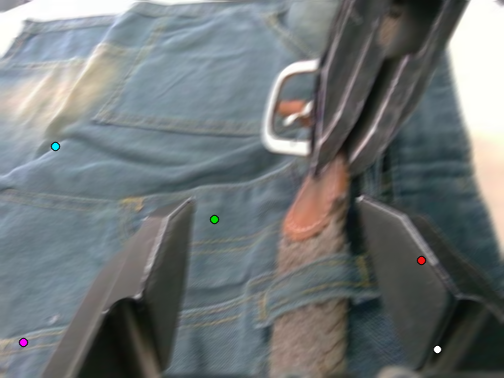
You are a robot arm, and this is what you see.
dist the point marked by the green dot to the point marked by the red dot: 133 millimeters.
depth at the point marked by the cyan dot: 255 millimeters.
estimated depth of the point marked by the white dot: 64 millimeters.
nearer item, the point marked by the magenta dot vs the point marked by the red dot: The point marked by the red dot.
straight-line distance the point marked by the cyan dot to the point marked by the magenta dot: 149 millimeters.
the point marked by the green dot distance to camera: 186 millimeters.
